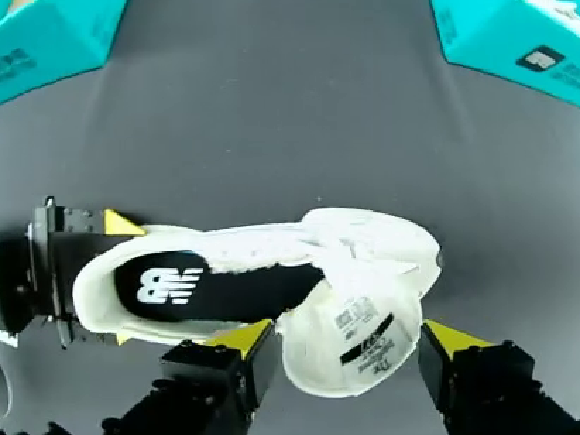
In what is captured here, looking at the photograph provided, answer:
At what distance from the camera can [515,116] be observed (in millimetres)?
289

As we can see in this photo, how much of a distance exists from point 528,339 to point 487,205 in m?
0.21

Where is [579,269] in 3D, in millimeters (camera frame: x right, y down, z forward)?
(445, 86, 293)

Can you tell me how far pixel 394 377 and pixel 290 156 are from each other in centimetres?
25.4

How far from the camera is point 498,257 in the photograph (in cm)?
28.2

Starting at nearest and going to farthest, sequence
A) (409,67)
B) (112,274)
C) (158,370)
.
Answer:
(112,274) → (158,370) → (409,67)

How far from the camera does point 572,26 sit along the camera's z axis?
0.490ft

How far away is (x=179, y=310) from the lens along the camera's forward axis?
0.23 m

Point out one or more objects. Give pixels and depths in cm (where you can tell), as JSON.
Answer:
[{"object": "dark insole", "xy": [234, 287], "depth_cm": 23.6}, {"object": "tongue", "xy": [349, 345]}]

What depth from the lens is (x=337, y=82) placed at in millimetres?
274

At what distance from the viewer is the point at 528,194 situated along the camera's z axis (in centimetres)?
28.7

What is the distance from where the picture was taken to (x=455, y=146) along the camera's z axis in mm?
281

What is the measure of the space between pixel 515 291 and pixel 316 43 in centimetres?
37.9

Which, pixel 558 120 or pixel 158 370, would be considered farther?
pixel 558 120

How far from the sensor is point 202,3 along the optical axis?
0.27 metres

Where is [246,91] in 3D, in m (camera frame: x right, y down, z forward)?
(-0.047, -0.121, 0.269)

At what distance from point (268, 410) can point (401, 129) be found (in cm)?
32.5
